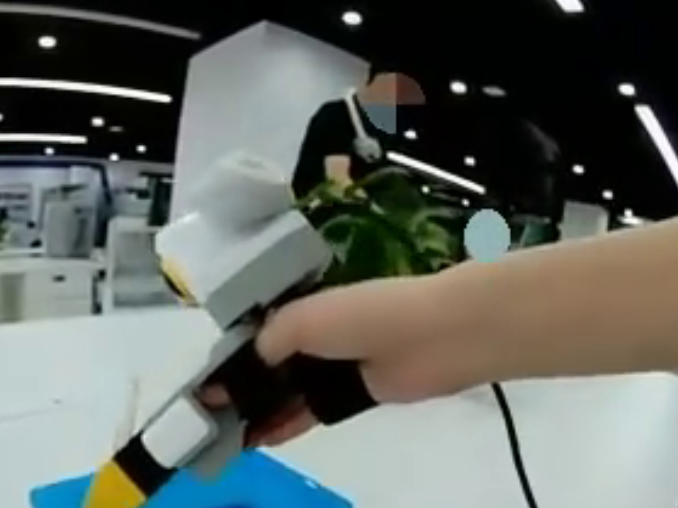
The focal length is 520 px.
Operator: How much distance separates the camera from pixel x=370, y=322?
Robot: 21.0 centimetres.
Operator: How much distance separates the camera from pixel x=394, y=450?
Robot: 50.5 centimetres.
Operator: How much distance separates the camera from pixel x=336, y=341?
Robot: 21.4 centimetres.
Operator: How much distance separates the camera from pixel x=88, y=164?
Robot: 497.6 centimetres.
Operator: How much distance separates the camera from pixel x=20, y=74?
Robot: 394.7 centimetres.
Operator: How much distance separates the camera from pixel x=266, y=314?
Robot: 22.7 centimetres.
